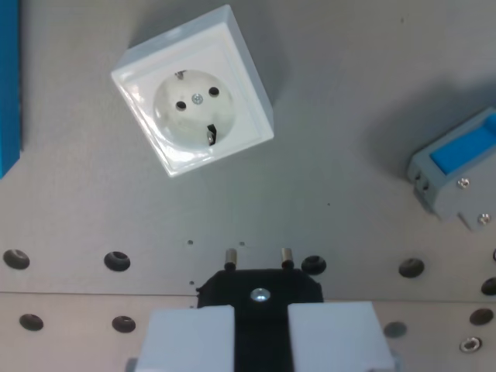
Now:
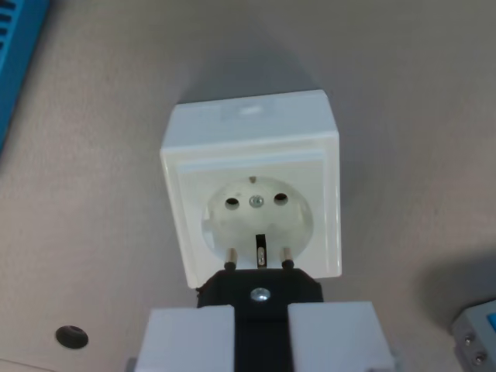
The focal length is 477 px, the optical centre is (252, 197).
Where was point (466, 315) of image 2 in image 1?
[414, 160]
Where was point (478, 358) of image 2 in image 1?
[424, 189]
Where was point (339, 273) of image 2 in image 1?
[272, 136]
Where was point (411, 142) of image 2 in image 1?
[313, 26]
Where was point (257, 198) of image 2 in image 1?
[197, 96]
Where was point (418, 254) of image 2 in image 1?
[355, 119]
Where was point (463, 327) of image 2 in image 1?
[414, 171]
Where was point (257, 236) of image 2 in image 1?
[208, 127]
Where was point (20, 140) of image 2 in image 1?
[30, 110]
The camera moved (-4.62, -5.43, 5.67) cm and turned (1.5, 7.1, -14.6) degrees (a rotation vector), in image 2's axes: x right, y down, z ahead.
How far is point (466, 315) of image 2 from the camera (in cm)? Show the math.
Same point in image 1: (414, 160)
Lens distortion: small
With the camera's turn undone = (414, 160) rotated by (-1.5, -7.1, 14.6) degrees = (353, 207)
Disparity in x = 353 - 466 = -113 px
Pixels from centre = 353 - 252 = 101 px
Depth = (focal length * move right - pixels from centre * move ahead) / disparity = (477 * (-4.62) - 101 * 5.67) / (-113) = (-2203.74 - 572.67) / (-113) = -2776.41 / (-113) = 24.6 cm
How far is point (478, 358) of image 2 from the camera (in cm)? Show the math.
Same point in image 1: (424, 189)
Lens distortion: small
With the camera's turn undone = (424, 189) rotated by (-1.5, -7.1, 14.6) degrees = (356, 236)
Disparity in x = 356 - 478 = -122 px
Pixels from centre = 356 - 252 = 104 px
Depth = (focal length * move right - pixels from centre * move ahead) / disparity = (477 * (-4.62) - 104 * 5.67) / (-122) = (-2203.74 - 589.68) / (-122) = -2793.42 / (-122) = 22.9 cm
